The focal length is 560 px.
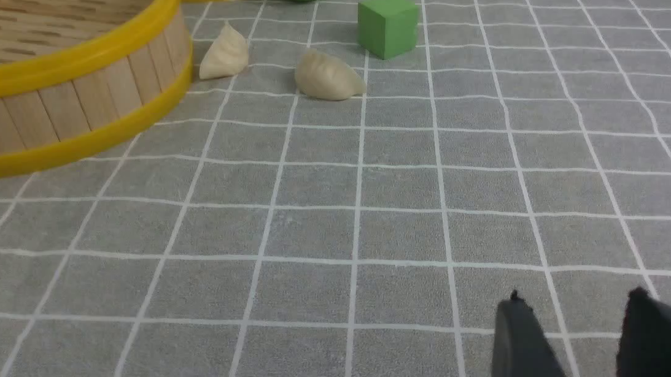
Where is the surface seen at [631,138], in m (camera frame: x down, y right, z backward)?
(-0.033, 0.194, -0.360)

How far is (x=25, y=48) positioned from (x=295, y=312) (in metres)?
0.292

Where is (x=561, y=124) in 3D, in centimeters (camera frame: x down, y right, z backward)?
(-4.4, 15.3, -37.5)

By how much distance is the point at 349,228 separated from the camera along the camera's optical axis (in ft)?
0.995

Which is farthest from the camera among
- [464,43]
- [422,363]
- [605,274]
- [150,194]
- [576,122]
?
[464,43]

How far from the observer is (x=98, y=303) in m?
0.270

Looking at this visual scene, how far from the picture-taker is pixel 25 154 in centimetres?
33.9

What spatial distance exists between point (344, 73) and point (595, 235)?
0.648ft

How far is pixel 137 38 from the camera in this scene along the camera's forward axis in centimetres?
35.1

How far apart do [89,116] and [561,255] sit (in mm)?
284

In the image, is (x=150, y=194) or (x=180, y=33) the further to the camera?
(x=180, y=33)

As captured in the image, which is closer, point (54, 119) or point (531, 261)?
point (531, 261)

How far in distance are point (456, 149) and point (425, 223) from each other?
72 mm

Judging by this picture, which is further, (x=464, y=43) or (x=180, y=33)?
(x=464, y=43)

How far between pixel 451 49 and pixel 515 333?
0.394 metres

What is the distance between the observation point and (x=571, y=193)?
12.67 inches

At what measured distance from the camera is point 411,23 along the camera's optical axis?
0.436m

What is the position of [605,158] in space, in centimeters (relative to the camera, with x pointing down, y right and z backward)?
(-1.9, 16.9, -34.6)

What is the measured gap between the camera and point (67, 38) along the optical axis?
1.375 feet

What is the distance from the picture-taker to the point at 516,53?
44.8 cm

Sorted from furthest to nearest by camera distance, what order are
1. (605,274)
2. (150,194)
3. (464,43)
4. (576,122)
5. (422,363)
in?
(464,43), (576,122), (150,194), (605,274), (422,363)

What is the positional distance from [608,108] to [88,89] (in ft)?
1.119

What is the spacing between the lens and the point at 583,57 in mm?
442
